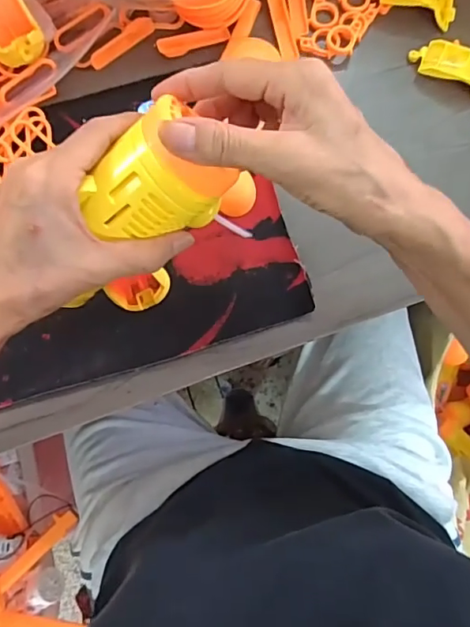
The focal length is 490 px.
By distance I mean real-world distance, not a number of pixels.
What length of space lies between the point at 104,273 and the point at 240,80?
4.73 inches

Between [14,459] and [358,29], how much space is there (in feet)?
1.841

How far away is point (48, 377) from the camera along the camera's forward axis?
0.375m

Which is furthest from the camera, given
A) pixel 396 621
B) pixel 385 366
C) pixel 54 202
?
pixel 385 366

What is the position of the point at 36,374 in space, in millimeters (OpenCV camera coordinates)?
(-152, 47, 375)

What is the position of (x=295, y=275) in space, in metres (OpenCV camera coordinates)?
(0.047, -0.030, 0.388)

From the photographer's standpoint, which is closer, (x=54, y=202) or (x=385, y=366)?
(x=54, y=202)

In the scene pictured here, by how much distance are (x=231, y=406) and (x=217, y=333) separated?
574mm

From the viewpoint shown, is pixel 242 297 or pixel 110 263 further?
pixel 242 297

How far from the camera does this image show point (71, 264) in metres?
0.252

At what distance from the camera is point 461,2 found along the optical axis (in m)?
0.425

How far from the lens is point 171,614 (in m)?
0.241

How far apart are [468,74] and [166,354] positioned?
1.090ft

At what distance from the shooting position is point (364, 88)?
42.0 centimetres

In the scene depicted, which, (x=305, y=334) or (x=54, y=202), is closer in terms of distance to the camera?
(x=54, y=202)

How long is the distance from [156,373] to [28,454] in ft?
0.954

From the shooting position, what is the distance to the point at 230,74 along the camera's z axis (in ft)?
0.802

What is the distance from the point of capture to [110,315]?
385 mm

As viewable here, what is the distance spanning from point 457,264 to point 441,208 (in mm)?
29

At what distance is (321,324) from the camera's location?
38.8cm

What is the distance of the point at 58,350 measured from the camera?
0.381 metres

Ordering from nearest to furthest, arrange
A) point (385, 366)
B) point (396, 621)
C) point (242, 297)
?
point (396, 621) < point (242, 297) < point (385, 366)

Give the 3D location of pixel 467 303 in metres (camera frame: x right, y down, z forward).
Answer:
(0.124, -0.005, 0.268)
